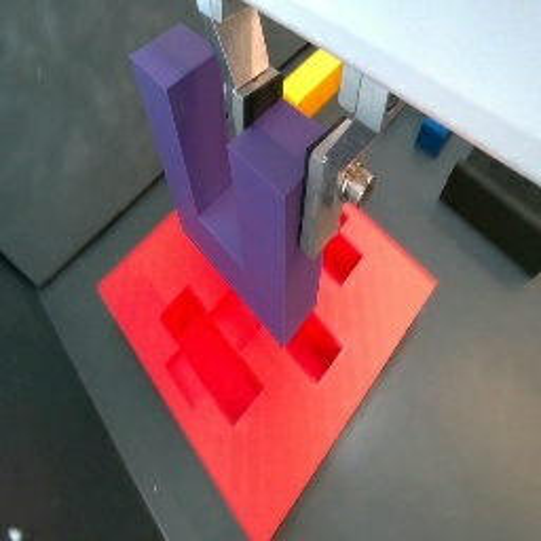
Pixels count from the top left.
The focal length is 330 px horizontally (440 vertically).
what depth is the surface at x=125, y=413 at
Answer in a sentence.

The picture puts the surface at x=125, y=413 at a depth of 32.7 cm.

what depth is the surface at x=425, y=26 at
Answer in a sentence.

The picture puts the surface at x=425, y=26 at a depth of 6.3 cm.

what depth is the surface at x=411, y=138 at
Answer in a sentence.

The picture puts the surface at x=411, y=138 at a depth of 44.4 cm.

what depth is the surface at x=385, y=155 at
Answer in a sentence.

The picture puts the surface at x=385, y=155 at a depth of 43.5 cm.

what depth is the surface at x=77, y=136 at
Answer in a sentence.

The picture puts the surface at x=77, y=136 at a depth of 38.0 cm.

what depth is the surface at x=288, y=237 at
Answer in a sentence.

The picture puts the surface at x=288, y=237 at a depth of 13.9 cm.

